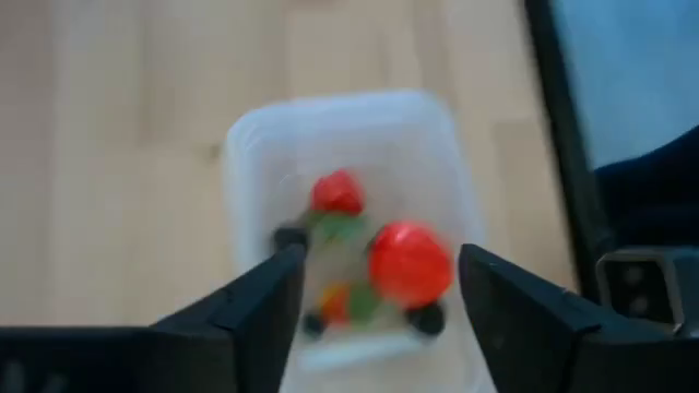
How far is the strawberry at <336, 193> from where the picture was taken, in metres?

0.191m.

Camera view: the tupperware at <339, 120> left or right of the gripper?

Left.

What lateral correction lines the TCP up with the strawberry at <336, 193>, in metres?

Left 0.019m.

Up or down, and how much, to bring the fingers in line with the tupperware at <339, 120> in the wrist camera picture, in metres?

Up 0.024m.

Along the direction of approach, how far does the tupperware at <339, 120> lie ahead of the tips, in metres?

0.146m.

